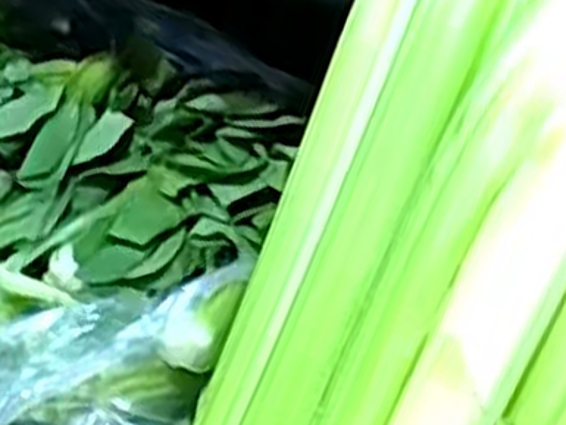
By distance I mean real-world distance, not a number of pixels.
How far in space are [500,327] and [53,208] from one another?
29.03 inches

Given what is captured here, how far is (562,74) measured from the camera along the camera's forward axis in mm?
191

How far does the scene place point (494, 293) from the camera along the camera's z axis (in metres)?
0.190

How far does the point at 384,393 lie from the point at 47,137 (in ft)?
2.381

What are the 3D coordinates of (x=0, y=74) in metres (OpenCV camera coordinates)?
(-0.227, -0.111, 0.926)

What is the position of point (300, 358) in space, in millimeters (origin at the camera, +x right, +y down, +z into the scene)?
(3, 26, 207)

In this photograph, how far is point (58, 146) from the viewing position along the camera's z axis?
88.8 cm

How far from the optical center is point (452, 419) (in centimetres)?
18.9

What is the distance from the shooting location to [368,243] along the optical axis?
8.06 inches

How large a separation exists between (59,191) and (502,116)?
0.735 meters

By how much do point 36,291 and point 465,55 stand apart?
28.81 inches

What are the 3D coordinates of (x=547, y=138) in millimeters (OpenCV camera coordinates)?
(43, -12, 189)

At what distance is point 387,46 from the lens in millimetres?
219

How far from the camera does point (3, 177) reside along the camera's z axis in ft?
2.990

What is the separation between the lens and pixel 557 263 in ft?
0.625

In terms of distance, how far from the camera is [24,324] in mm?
867

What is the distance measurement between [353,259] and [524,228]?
0.031m

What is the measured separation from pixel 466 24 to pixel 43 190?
28.17 inches
